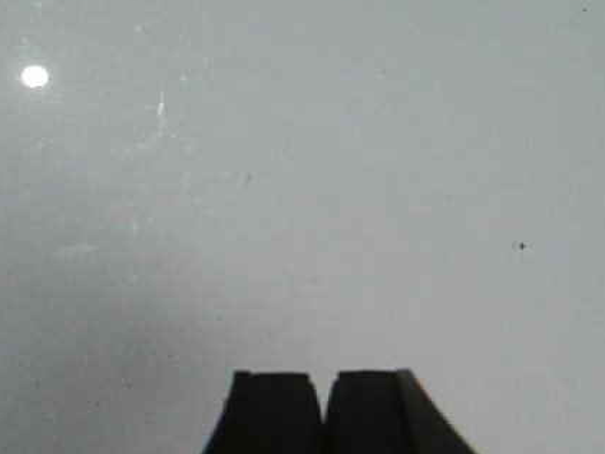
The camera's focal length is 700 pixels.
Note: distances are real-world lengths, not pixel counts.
If I drew a straight line from point (343, 105) to point (212, 265), how long would it be? -> 11.8 centimeters
Need the closer of point (93, 337) and point (192, 102) to the camera. -> Point (93, 337)
Give me the range from the camera to point (296, 311). -> 34.2 centimeters
Find the depth of point (343, 105). -> 38.9 centimeters
